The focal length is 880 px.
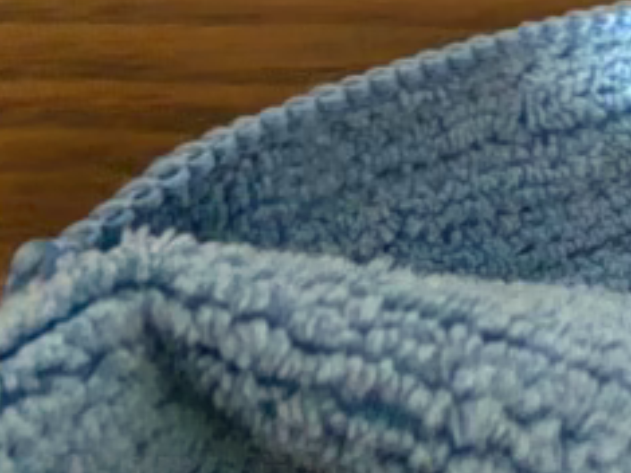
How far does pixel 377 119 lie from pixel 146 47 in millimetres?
25

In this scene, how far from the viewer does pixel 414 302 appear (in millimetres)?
86

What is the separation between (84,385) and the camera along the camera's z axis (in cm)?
8.2

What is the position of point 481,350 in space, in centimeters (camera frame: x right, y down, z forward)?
(1.6, 1.1, 8.5)

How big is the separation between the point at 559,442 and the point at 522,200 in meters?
0.029

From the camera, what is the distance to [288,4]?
0.093 m

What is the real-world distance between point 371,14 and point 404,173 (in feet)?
0.058

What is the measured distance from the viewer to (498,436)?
0.273 feet

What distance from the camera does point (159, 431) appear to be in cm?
8.5

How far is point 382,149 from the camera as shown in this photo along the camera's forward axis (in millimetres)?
94

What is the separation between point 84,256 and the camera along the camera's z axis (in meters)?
0.083

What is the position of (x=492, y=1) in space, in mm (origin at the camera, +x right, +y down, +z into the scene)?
(20, -26, 98)

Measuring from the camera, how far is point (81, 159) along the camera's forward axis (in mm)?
89

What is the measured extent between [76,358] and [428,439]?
3.4cm

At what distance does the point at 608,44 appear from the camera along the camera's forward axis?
9.9 cm

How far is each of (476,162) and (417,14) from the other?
1.7cm

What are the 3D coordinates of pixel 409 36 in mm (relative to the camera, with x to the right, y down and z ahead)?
(10, -22, 96)

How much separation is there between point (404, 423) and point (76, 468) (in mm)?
31
